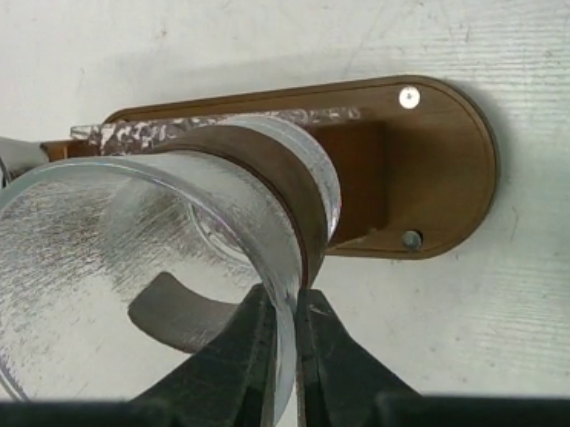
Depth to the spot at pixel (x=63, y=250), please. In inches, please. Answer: Around 6.6 inches
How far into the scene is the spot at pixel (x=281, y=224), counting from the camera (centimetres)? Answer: Around 15.5 centimetres
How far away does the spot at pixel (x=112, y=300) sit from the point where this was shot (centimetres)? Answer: Around 18.4 centimetres
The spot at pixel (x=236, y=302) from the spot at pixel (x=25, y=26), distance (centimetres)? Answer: Around 43.6 centimetres
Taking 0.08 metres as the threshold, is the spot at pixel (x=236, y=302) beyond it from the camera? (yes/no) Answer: Yes
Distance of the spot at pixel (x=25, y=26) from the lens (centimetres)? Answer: Around 52.9 centimetres
